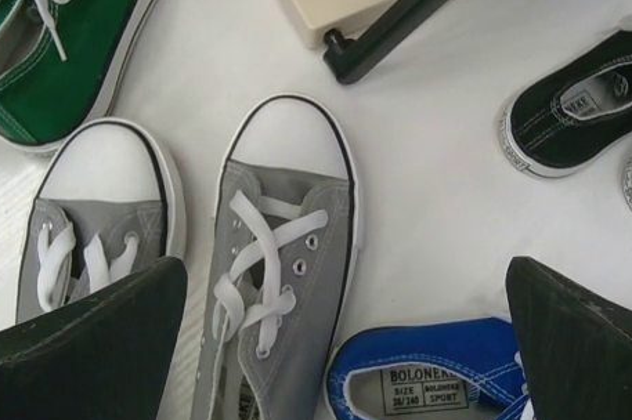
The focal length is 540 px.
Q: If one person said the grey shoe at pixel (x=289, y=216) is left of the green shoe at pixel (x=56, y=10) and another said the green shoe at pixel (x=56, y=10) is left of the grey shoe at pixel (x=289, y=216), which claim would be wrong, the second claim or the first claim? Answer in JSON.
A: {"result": "the first claim"}
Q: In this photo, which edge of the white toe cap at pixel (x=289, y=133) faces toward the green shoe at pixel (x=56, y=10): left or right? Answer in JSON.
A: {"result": "left"}
